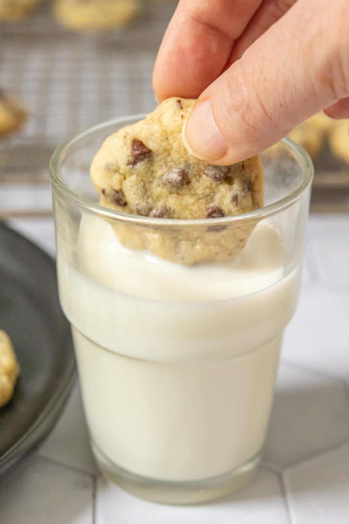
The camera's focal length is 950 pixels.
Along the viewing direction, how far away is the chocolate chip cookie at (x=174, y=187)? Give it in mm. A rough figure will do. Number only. 241
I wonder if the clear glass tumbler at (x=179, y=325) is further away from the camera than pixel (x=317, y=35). Yes.
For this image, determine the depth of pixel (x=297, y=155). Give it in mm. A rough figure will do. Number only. 258
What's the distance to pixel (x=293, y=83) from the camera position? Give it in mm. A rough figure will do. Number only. 210
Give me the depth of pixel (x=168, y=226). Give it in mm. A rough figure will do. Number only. 229
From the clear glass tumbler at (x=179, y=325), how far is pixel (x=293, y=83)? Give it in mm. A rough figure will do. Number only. 68
